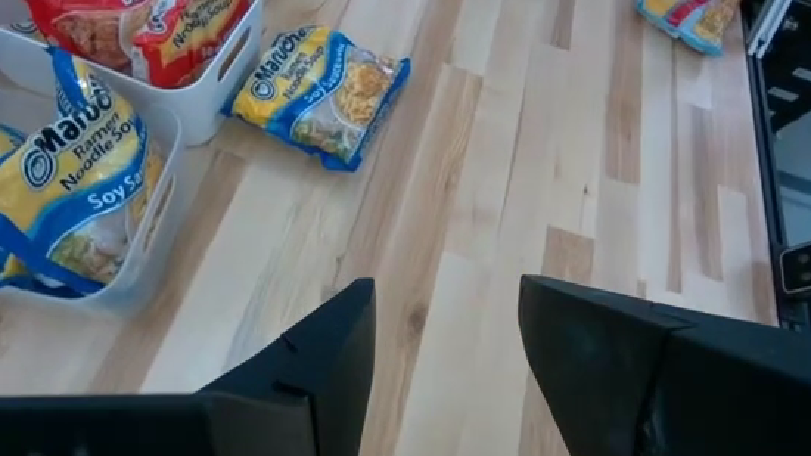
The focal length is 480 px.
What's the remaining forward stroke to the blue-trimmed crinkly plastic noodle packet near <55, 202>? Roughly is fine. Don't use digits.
fifteen centimetres
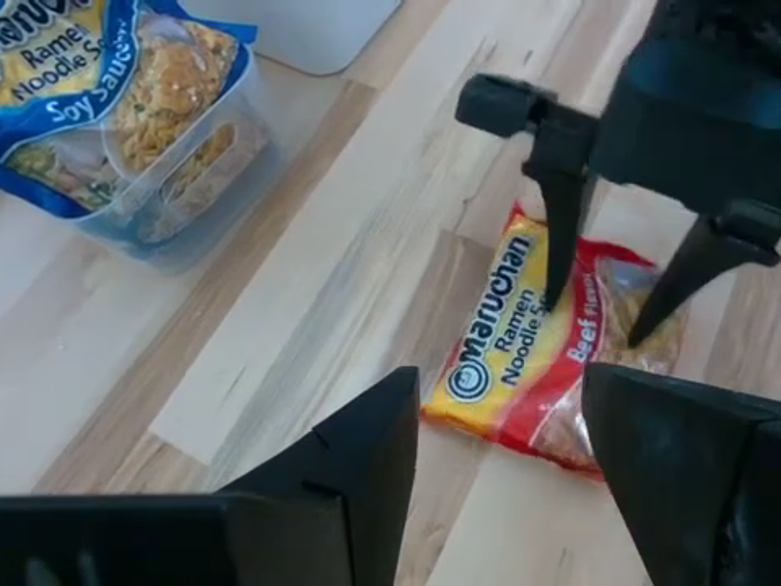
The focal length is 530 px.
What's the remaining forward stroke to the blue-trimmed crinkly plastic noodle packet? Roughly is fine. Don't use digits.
sixteen centimetres
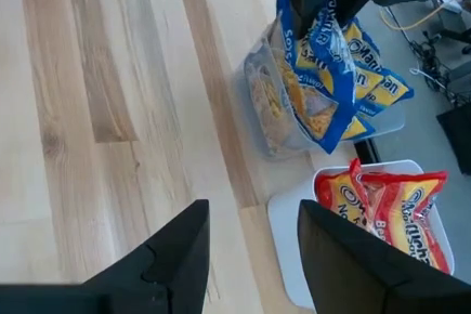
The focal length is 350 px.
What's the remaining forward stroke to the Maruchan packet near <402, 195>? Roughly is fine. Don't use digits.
twenty-three centimetres
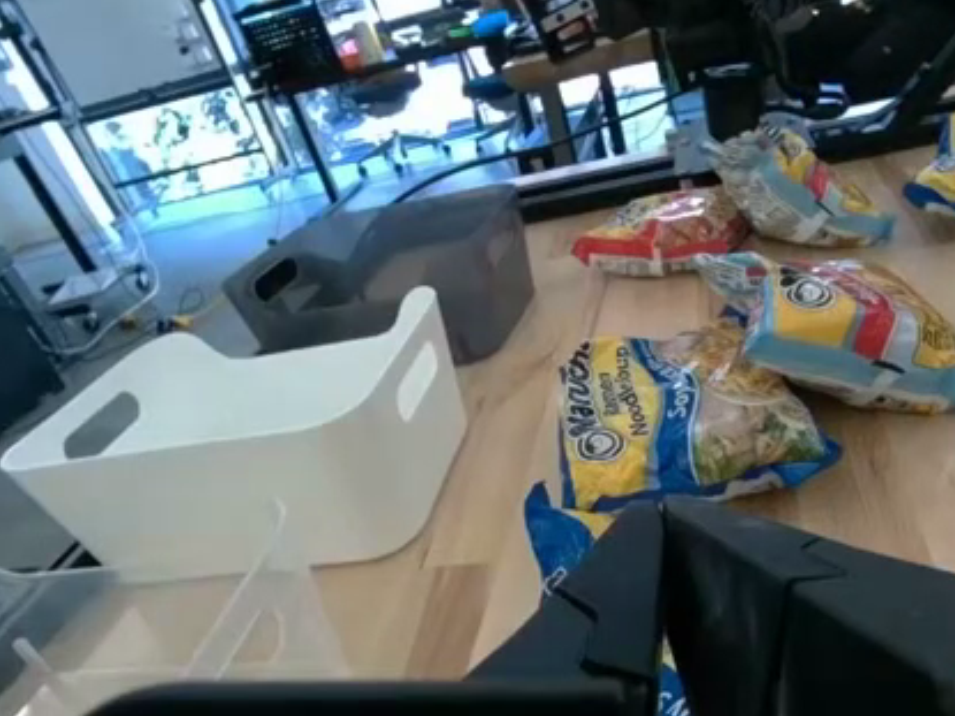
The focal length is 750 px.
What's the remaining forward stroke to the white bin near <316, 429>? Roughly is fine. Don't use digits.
nineteen centimetres
